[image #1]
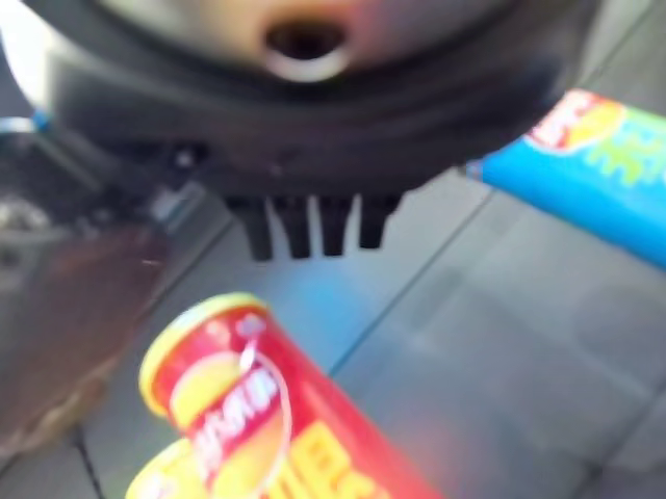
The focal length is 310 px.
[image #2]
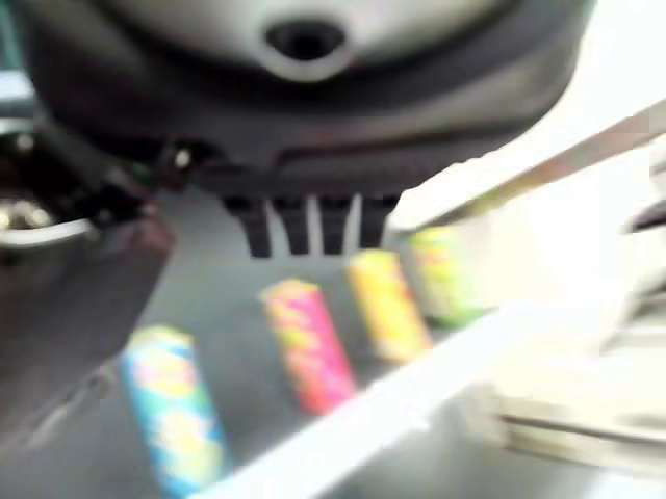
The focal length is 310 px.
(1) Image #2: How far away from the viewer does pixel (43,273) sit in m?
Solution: Around 0.053 meters
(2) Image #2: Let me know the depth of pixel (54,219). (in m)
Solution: Around 0.057 meters
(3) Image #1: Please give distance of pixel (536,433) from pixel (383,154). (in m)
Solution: Around 0.268 meters
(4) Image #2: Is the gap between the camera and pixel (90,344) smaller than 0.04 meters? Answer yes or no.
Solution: No
